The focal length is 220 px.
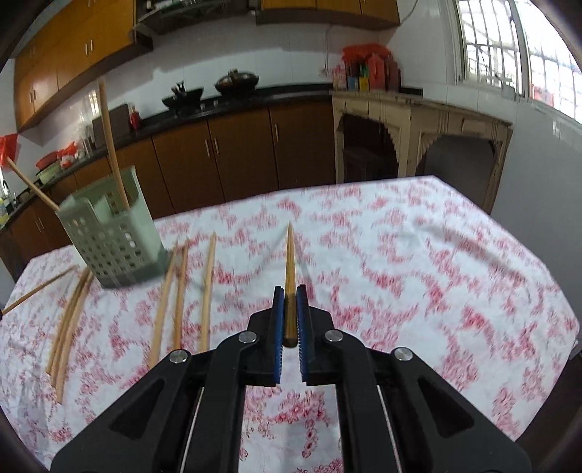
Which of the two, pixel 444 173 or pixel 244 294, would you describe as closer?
pixel 244 294

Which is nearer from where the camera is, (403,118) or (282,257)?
(282,257)

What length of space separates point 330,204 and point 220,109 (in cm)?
113.7

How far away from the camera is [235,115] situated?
117.1 centimetres

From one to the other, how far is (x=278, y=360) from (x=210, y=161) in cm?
142.7

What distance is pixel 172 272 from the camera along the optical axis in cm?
27.6

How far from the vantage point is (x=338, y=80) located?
1528 millimetres

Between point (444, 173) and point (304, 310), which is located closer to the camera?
point (304, 310)

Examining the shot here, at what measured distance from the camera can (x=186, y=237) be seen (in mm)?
340

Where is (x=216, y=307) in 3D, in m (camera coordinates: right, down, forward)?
(-0.081, 0.078, 0.229)

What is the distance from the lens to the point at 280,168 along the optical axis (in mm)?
1444

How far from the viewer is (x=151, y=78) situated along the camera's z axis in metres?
1.238

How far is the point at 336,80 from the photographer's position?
1.541 meters

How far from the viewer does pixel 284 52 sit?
138.8 cm

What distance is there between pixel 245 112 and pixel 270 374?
138.5 centimetres

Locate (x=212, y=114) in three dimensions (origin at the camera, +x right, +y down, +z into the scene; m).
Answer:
(-0.465, -0.724, 1.137)

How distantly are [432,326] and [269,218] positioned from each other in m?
0.282
